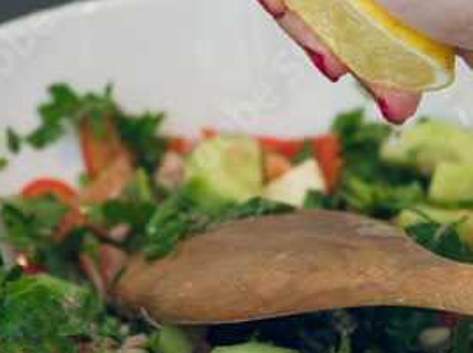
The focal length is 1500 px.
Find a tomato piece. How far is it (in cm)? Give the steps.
Pixel: (317, 150)
Opposite edges: (259, 137), (342, 162)
Size in pixels = √((342 − 259)² + (162 − 137)²) = 87 px
Physical size ≈ 3.3 cm
Depth = focal length × physical size ÷ size in pixels = 1500 × 3.3 ÷ 87 = 56.9 cm
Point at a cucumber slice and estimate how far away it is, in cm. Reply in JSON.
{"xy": [435, 146], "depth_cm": 55.7}
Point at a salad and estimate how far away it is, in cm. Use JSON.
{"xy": [236, 185], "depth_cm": 54.2}
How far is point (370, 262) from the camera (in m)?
0.437
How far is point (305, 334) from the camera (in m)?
0.459
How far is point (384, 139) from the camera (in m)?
0.569
